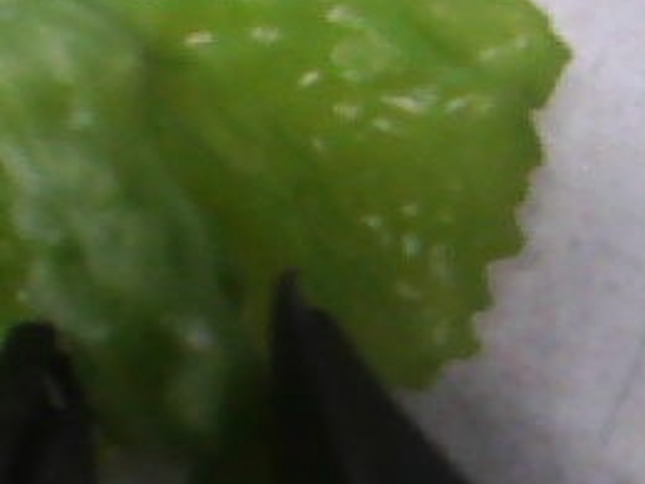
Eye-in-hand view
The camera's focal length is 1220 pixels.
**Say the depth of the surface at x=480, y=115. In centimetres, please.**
~13.1 cm.

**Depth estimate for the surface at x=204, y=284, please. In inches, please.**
~4.4 in.

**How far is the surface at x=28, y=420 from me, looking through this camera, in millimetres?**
~93 mm.

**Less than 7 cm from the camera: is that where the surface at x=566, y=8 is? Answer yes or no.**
No.

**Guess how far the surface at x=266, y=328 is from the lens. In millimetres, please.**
~118 mm.

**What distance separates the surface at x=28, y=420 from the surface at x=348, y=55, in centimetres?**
~5.4 cm.

